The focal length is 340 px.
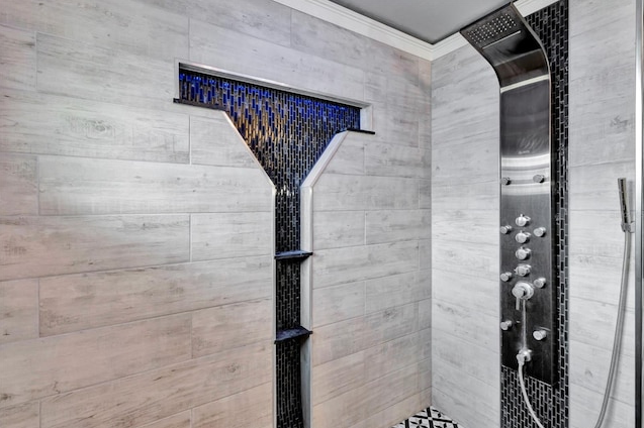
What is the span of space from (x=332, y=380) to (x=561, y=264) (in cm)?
123

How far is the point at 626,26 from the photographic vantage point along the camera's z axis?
52.3 inches

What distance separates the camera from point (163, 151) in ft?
4.23

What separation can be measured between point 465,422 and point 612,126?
5.62 feet

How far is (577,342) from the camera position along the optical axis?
1482 millimetres

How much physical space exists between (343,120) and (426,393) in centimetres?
177

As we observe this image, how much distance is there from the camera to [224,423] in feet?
4.71

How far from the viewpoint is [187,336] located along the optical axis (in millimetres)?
1347

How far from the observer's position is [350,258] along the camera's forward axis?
1806 millimetres

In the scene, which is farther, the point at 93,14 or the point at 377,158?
the point at 377,158

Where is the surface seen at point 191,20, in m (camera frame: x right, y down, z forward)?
(-0.52, -0.77, 1.34)

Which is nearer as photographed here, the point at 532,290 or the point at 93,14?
the point at 93,14

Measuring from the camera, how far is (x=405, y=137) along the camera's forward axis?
2.02 m

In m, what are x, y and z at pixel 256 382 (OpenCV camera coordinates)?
(-0.29, 0.75, 1.51)

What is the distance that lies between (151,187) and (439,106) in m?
1.70

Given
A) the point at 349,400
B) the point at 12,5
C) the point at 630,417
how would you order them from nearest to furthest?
the point at 12,5 < the point at 630,417 < the point at 349,400

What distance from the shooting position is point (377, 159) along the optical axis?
1907 millimetres

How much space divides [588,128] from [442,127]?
2.55ft

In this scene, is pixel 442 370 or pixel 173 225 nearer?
pixel 173 225

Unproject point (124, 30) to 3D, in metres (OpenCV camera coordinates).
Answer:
(-0.71, -0.66, 1.22)

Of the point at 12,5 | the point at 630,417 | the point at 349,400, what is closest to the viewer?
the point at 12,5

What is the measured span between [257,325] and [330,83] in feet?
4.03

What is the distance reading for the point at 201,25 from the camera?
137 centimetres
